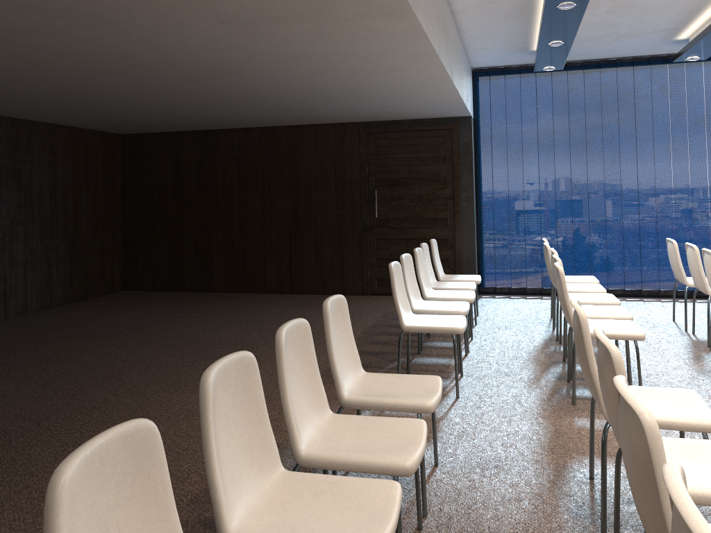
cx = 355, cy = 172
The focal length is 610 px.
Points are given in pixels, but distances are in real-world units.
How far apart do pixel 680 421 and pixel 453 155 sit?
19.6ft

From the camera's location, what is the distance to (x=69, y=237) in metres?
8.41

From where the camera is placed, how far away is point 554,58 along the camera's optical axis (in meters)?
6.93

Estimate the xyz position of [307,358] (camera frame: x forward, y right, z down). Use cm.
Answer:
(255, -20, 78)

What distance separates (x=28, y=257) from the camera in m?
7.70

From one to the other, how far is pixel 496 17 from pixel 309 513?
17.0 ft

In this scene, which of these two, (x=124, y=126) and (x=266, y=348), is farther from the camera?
(x=124, y=126)

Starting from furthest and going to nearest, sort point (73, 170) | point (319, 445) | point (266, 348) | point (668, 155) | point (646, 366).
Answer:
point (73, 170)
point (668, 155)
point (266, 348)
point (646, 366)
point (319, 445)

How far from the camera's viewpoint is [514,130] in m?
8.34

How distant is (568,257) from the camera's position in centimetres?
812

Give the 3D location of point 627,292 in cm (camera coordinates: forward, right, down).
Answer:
(790, 353, 156)

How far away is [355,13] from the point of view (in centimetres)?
354

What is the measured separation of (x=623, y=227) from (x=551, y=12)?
12.9ft

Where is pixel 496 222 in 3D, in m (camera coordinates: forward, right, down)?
(8.34, 1.94, 0.68)

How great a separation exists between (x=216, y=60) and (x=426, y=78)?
1.94 m

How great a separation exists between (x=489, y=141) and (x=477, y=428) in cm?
532

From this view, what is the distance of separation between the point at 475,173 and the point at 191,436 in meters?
5.84

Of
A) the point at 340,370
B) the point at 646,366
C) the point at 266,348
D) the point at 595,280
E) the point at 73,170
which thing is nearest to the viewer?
the point at 340,370

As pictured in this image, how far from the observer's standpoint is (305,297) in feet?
28.0

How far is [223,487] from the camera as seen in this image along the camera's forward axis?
1726mm

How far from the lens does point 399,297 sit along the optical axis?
4630mm

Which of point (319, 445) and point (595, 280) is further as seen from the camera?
point (595, 280)

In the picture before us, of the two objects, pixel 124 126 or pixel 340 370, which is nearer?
pixel 340 370
